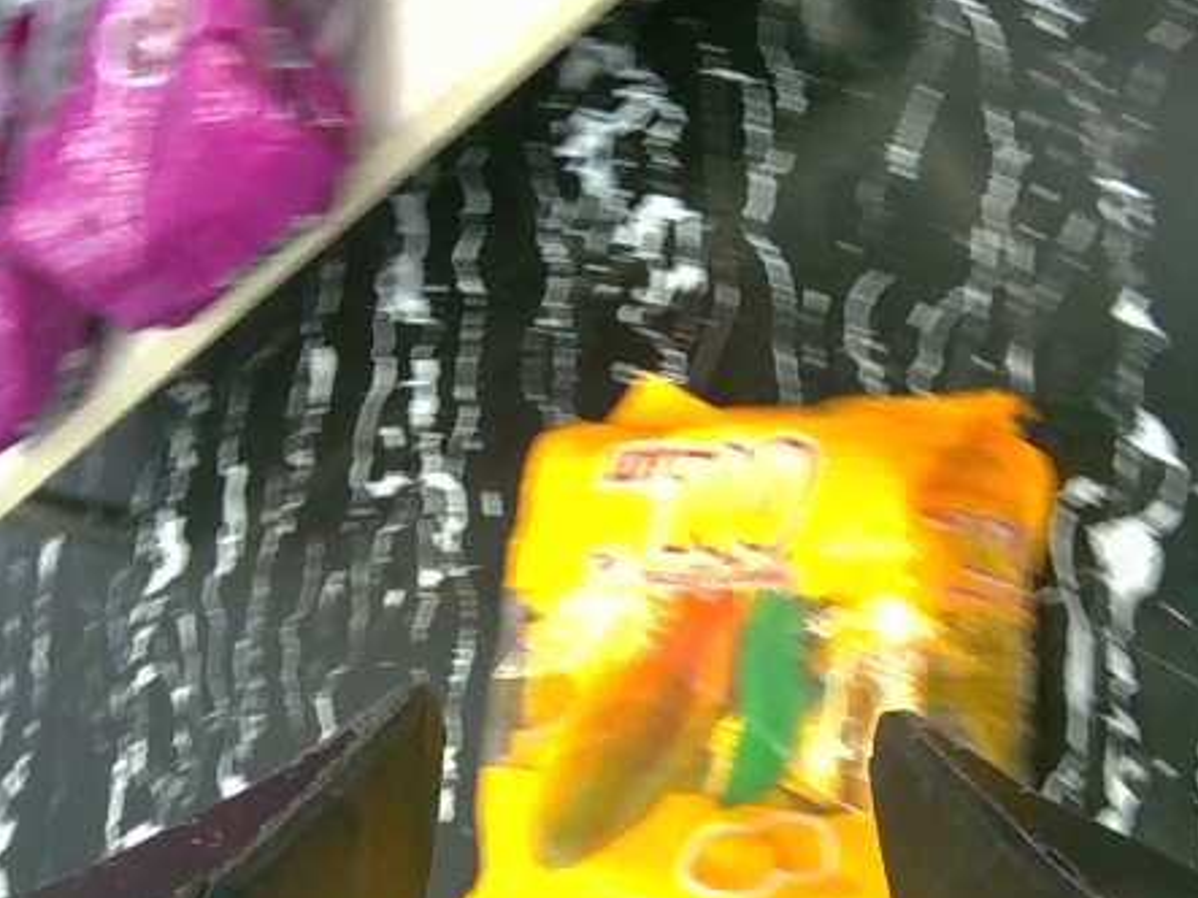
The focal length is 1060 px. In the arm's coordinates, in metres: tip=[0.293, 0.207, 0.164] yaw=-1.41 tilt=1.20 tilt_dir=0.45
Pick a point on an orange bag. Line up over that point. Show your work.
Orange bag: at (750, 580)
Where the gripper would land: (1012, 785)
Offset right in the image ≈ -0.036 m
Offset up in the image ≈ 0.046 m
Image right, in the arm's axes = (cos(yaw), sin(yaw)) = (cos(-1.41), sin(-1.41)) = (0.160, -0.987)
Image up, in the arm's axes = (-sin(yaw), cos(yaw)) = (0.987, 0.160)
Move = offset right × image right + offset up × image up = -0.036 × (0.160, -0.987) + 0.046 × (0.987, 0.160) = (0.040, 0.043) m
New position = tip + move = (0.293, 0.207) + (0.040, 0.043) = (0.333, 0.250) m
Length of the move = √(0.040² + 0.043²) = 0.059 m
Lined up before moving (within 0.02 m)? 0.059 ≥ 0.02, so no
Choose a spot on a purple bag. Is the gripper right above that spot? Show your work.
Purple bag: at (198, 125)
Where the gripper would land: (1012, 785)
Offset right in the image ≈ -0.178 m
Offset up in the image ≈ 0.193 m
Image right, in the arm's axes = (cos(yaw), sin(yaw)) = (cos(-1.41), sin(-1.41)) = (0.160, -0.987)
Image up, in the arm's axes = (-sin(yaw), cos(yaw)) = (0.987, 0.160)
Move = offset right × image right + offset up × image up = -0.178 × (0.160, -0.987) + 0.193 × (0.987, 0.160) = (0.162, 0.207) m
New position = tip + move = (0.293, 0.207) + (0.162, 0.207) = (0.455, 0.414) m
Length of the move = √(0.162² + 0.207²) = 0.263 m
Lined up (within 0.02 m)? 0.263 ≥ 0.02, so no
